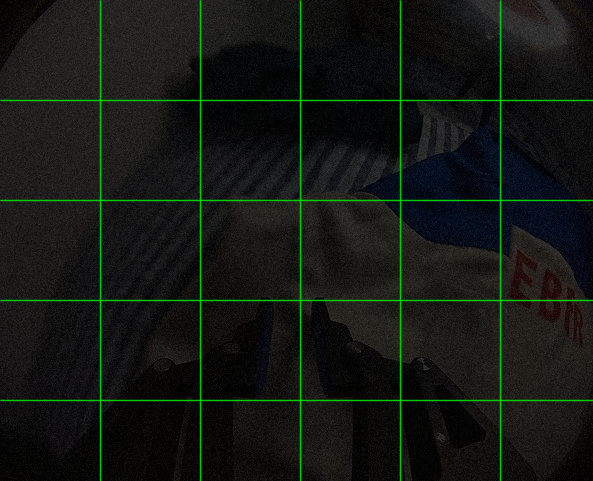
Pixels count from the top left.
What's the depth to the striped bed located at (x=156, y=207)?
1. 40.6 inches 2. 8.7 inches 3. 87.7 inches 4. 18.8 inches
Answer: 2
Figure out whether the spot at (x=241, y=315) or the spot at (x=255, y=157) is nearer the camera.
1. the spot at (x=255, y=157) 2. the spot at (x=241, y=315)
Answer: 2
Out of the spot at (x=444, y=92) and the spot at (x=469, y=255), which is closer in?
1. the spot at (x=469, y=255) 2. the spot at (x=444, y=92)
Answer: 1
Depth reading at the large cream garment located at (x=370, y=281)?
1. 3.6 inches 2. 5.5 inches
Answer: 2
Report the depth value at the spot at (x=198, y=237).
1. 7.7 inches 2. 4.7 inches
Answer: 1
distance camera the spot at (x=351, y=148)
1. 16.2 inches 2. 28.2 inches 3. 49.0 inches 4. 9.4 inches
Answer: 4
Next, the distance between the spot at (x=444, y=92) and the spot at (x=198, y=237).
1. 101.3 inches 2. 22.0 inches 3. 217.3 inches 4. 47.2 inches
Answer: 2
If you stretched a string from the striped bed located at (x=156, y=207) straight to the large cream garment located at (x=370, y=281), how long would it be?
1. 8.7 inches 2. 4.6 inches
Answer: 1
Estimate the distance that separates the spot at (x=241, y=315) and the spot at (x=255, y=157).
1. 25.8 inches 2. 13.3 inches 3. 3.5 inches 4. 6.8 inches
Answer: 4
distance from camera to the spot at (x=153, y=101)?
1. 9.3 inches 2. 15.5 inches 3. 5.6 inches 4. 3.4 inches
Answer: 1
